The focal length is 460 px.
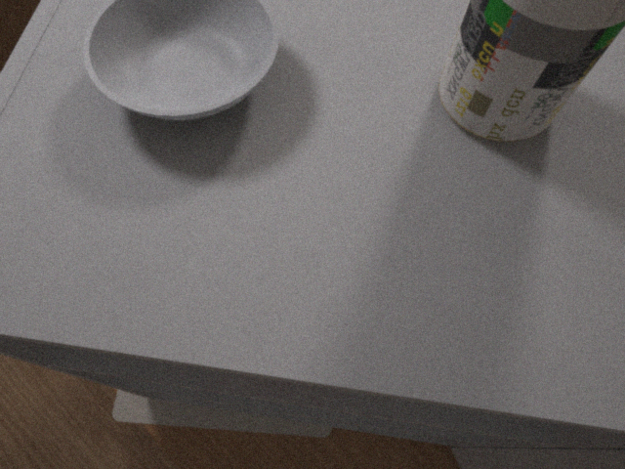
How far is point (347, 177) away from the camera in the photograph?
242 mm

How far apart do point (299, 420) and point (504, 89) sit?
1.510ft

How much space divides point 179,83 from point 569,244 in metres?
0.223

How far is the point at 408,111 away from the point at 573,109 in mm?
94

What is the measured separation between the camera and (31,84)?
26.4 cm

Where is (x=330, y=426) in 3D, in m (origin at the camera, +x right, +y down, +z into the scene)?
(0.022, 0.230, 0.556)

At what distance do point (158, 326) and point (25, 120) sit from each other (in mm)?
143

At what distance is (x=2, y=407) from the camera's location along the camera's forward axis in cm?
118.0

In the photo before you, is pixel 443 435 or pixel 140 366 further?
pixel 443 435

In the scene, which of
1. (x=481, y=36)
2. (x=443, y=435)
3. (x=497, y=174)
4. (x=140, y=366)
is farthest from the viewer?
(x=443, y=435)

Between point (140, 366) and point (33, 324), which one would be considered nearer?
point (33, 324)

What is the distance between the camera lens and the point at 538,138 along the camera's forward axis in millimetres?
254

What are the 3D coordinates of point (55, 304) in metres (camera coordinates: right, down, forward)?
(-0.117, 0.032, 0.212)

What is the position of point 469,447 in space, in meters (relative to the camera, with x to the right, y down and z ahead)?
(0.166, 0.227, 0.493)

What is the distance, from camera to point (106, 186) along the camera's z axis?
23.7 centimetres

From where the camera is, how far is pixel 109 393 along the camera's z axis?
1.199m

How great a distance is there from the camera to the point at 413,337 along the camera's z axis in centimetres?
20.8

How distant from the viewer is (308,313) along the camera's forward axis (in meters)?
0.212

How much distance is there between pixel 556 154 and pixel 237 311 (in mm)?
187

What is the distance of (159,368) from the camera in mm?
327

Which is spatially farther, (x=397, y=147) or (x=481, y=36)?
(x=397, y=147)

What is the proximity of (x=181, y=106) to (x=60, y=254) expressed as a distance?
9.8cm

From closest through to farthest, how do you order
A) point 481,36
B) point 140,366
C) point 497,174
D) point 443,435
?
point 481,36 < point 497,174 < point 140,366 < point 443,435
